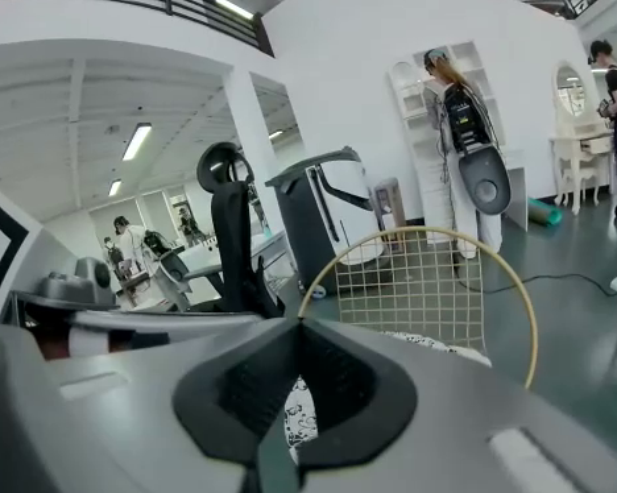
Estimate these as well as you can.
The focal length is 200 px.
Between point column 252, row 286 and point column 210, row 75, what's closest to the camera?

point column 252, row 286

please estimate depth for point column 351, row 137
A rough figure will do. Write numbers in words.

two hundred nine centimetres

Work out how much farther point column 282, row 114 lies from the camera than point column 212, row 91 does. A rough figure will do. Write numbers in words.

one hundred forty-five centimetres

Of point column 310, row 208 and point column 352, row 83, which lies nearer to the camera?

point column 310, row 208

